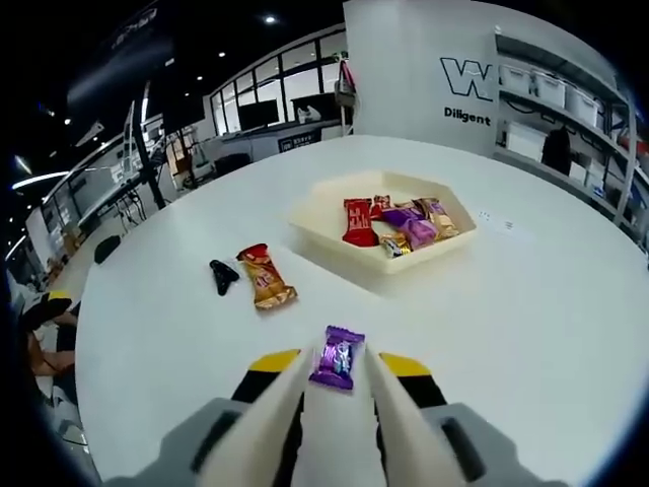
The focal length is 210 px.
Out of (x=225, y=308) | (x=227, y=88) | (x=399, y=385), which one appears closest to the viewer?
(x=399, y=385)

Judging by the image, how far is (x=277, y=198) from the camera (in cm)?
34.9

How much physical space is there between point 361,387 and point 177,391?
14.0 centimetres

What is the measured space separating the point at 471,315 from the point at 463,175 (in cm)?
41.0

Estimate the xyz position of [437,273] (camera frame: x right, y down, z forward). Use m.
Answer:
(0.096, 0.016, 0.187)

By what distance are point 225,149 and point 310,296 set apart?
2944 millimetres

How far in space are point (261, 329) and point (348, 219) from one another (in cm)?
14.3

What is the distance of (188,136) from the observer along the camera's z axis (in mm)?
3112

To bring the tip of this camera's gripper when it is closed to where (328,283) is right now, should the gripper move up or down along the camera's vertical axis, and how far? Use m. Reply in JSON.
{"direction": "up", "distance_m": 0.031}

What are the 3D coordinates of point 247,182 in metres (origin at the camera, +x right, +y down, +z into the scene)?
(-0.210, -0.176, 0.453)

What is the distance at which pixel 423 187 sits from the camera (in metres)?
0.282

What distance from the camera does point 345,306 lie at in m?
0.168

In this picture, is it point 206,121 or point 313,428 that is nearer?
point 313,428

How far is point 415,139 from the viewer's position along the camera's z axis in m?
2.126

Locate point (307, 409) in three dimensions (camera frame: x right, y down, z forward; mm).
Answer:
(-18, 94, 106)

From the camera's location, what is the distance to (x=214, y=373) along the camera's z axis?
0.401 feet

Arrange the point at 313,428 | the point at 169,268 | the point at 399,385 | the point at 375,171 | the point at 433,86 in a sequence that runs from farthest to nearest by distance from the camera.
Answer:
the point at 433,86 → the point at 375,171 → the point at 169,268 → the point at 313,428 → the point at 399,385

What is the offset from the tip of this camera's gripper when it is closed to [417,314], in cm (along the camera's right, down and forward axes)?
(5.2, -1.0, 2.8)

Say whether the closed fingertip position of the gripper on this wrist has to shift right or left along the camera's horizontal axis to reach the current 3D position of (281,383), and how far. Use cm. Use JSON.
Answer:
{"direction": "left", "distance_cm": 3.1}

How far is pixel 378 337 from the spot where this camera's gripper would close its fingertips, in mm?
25

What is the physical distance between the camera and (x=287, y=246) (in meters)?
0.237

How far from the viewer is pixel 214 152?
3.391m

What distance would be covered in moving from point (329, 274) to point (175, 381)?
0.170m

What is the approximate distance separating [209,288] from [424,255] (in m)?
0.209

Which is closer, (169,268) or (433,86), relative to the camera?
(169,268)

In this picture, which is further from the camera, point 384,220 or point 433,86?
point 433,86

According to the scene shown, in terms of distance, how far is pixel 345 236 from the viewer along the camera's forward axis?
0.711 feet
